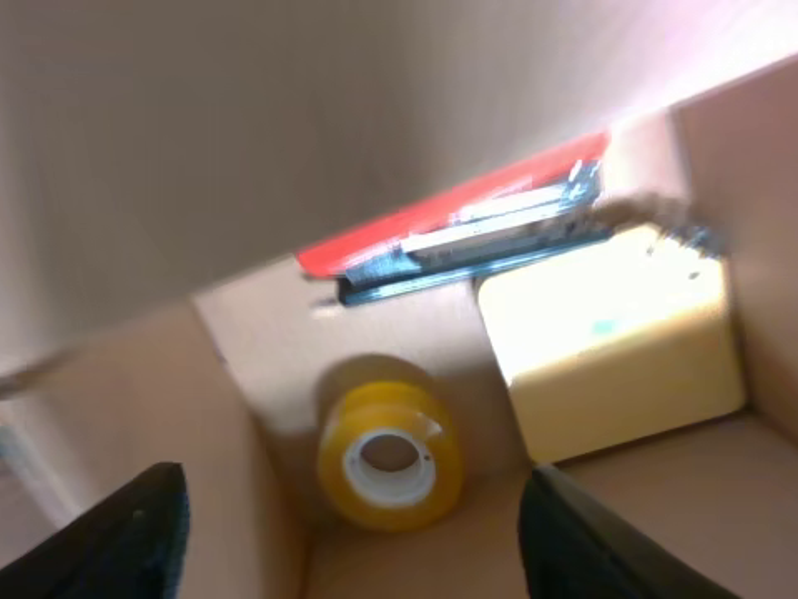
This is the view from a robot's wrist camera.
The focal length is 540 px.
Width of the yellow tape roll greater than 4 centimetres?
yes
